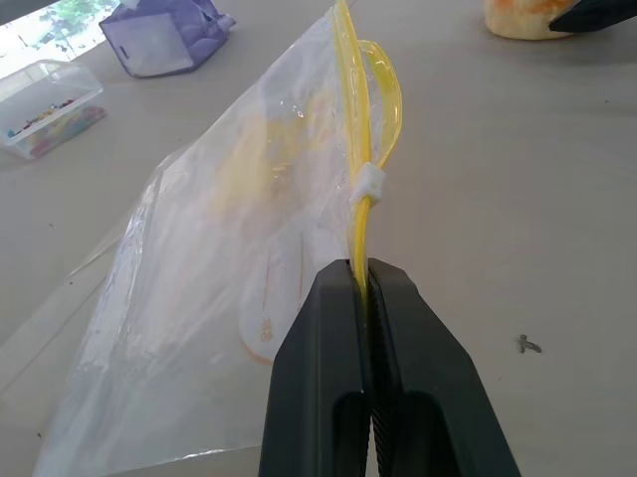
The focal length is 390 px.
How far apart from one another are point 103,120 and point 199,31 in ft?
0.45

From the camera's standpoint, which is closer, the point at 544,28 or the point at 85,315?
the point at 85,315

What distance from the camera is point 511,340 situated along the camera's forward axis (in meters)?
0.14

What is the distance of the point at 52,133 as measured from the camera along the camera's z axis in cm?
35.9

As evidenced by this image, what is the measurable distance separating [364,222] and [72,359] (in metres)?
0.16

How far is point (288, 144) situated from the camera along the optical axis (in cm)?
18.6

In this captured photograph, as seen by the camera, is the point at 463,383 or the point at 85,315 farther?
the point at 85,315

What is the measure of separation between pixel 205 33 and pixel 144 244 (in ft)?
0.98

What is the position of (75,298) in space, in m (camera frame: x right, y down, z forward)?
(-0.130, 0.030, 0.208)

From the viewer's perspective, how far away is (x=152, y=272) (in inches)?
7.90

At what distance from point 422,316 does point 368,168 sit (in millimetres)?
39

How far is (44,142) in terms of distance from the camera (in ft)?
1.17

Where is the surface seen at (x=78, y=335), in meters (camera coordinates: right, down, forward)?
(-0.116, 0.045, 0.188)

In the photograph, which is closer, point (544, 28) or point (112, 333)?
point (112, 333)

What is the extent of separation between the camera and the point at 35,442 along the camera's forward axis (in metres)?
0.15

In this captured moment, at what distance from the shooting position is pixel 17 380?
0.583 ft

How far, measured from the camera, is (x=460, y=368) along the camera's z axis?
0.06m

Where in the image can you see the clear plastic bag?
(250, 288)
